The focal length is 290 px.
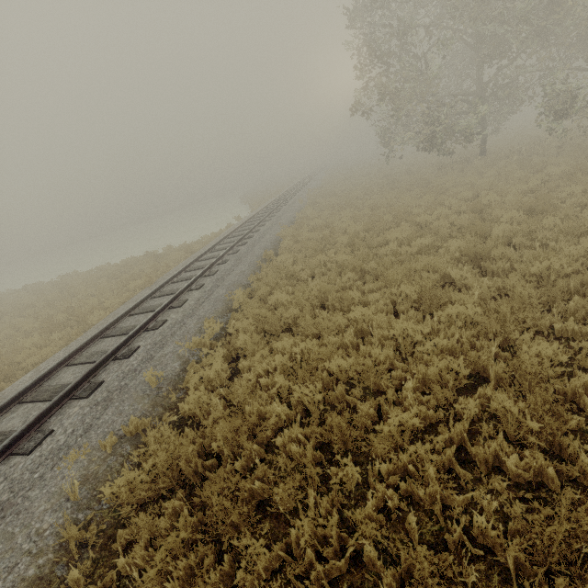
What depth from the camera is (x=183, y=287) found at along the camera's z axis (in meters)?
10.1

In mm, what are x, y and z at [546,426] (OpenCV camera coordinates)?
(2925, 1540, 3410)

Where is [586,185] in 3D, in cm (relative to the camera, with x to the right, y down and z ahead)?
(934, -347, 938)

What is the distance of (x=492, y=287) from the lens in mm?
6461

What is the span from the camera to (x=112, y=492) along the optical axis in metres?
4.24

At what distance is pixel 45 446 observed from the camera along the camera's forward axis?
4.94 m

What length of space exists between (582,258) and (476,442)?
17.3 feet

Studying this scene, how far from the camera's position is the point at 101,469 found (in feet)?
14.5

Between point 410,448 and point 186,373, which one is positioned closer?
point 410,448

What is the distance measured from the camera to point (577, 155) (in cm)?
1299

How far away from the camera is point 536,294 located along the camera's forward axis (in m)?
5.81

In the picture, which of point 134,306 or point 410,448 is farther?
point 134,306

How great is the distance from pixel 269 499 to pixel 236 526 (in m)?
0.50

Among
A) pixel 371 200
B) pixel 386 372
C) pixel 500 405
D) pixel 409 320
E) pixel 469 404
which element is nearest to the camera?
pixel 500 405

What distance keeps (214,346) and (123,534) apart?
12.5 feet

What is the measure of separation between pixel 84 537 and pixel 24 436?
2.78 m

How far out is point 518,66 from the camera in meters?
15.6

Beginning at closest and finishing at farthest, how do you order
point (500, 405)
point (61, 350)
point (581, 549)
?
1. point (581, 549)
2. point (500, 405)
3. point (61, 350)

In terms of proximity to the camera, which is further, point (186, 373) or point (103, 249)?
point (103, 249)

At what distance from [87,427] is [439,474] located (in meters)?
5.75

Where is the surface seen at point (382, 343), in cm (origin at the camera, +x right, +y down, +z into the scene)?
(175, 97, 580)
